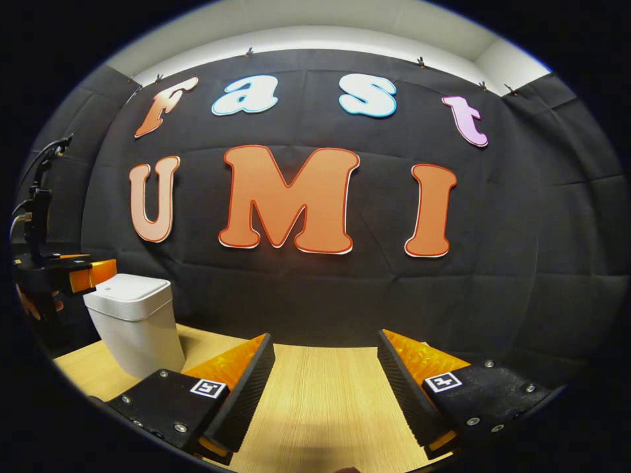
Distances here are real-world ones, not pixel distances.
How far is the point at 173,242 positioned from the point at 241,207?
10.90 inches

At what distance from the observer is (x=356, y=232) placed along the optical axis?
0.551 meters

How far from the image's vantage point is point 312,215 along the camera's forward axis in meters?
0.542

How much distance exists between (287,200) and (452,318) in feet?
2.346

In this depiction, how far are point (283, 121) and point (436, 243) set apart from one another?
2.013ft

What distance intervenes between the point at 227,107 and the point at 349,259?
687 mm

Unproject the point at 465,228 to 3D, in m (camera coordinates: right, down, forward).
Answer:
(0.474, -0.031, 0.548)

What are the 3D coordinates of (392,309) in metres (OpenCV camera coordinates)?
(0.237, 0.256, 0.585)

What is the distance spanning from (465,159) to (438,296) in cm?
53.3

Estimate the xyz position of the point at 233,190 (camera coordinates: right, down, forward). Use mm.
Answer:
(-227, -144, 538)

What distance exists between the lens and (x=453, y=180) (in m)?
0.536

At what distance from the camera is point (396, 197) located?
542 mm

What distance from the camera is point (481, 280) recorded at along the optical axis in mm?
547

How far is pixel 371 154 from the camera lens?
53.7 cm

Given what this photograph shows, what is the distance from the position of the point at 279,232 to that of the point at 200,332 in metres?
0.527

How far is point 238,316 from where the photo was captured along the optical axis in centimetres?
59.7

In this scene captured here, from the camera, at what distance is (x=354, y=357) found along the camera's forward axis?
57.7cm

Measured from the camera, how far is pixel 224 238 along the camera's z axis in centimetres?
55.1
